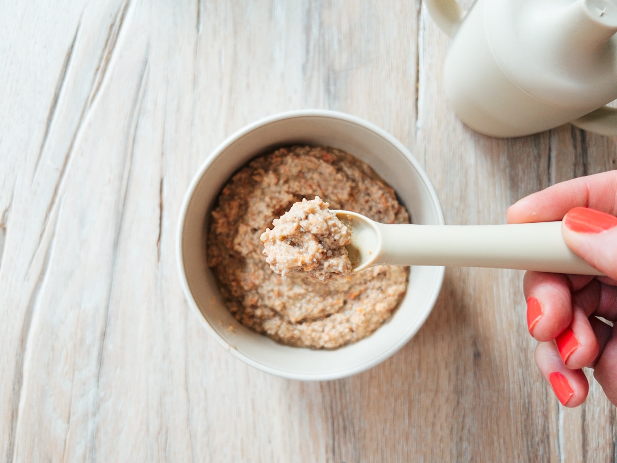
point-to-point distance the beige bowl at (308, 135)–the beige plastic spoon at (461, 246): 8 cm.
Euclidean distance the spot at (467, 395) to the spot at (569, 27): 17 cm.
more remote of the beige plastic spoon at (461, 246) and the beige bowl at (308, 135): The beige bowl.
